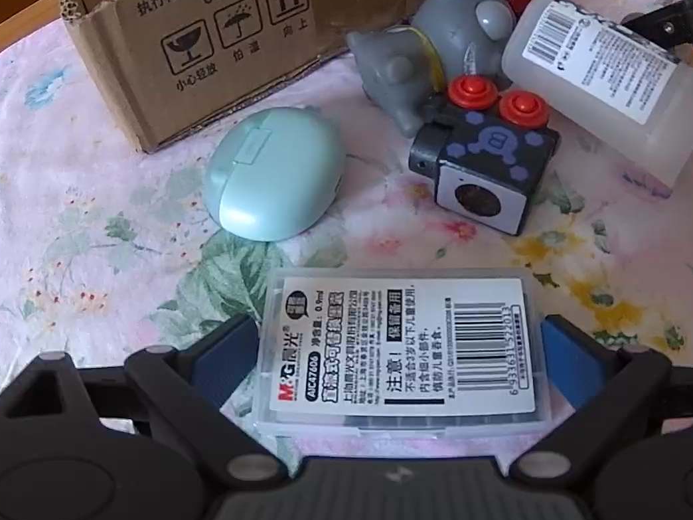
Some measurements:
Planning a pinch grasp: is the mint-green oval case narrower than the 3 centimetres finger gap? No
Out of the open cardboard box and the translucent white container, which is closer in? The translucent white container
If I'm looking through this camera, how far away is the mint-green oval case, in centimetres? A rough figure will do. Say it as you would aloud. Seventeen centimetres
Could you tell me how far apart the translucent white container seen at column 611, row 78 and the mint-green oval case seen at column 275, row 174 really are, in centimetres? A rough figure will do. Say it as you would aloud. Twelve centimetres
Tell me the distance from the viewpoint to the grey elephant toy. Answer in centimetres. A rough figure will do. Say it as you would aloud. Nineteen centimetres
